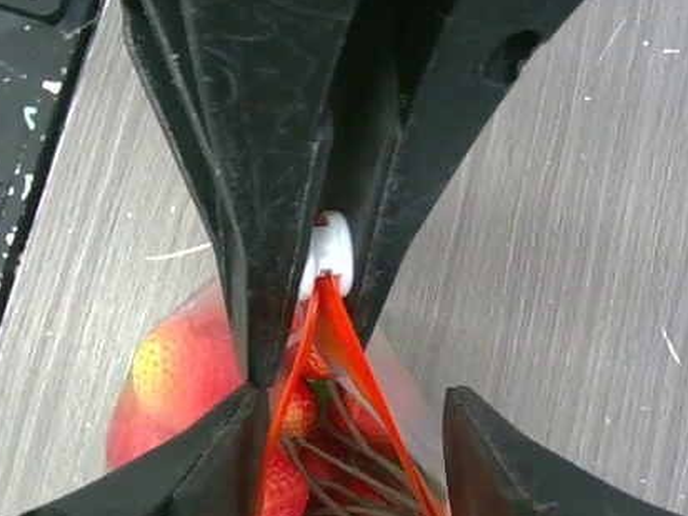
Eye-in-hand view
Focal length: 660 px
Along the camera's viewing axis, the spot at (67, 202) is 0.36 metres out.
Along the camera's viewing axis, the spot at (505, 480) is 0.09 metres out.
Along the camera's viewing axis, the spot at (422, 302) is 0.37 metres out.
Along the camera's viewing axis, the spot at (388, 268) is 0.12 metres out.
